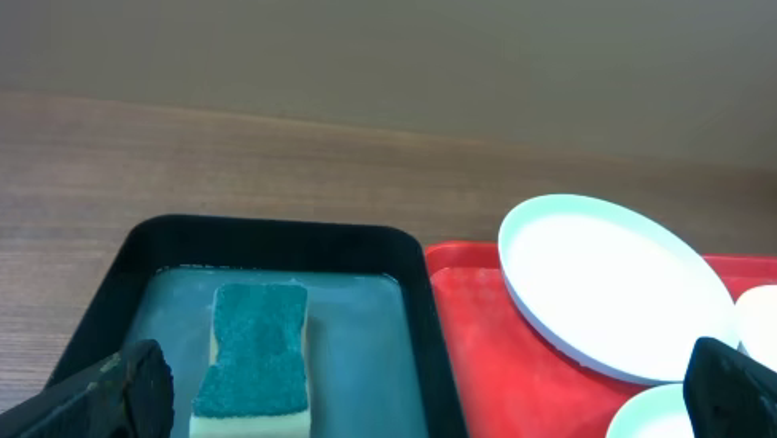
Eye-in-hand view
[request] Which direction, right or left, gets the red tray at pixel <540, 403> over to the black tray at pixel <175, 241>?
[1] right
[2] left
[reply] [2]
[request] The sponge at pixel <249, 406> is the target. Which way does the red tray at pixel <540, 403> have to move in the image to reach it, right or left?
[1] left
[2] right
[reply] [1]
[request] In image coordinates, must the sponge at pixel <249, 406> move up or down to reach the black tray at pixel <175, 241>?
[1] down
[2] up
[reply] [2]
